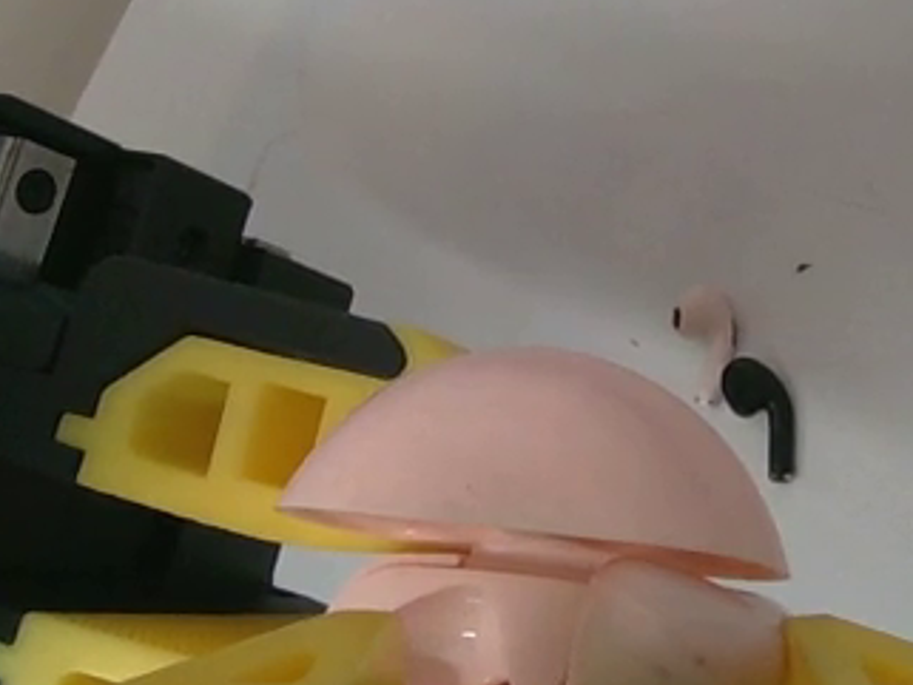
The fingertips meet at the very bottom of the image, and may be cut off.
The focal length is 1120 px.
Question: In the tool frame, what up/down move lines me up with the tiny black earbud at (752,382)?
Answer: down by 8.3 cm

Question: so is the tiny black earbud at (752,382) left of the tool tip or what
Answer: no

